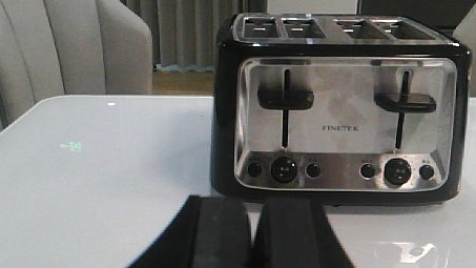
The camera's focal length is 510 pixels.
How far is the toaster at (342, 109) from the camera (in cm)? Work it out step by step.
Real span ≈ 24.5 cm
Opposite edges: (215, 103), (466, 115)
Span in pixels = √((466 - 215)² + (115 - 103)²) = 251 px
Depth = focal length × real span / span in pixels = 510 × 24.5 / 251 = 49.8 cm
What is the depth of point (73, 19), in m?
1.530
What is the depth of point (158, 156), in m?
0.668
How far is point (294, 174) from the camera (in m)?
0.515
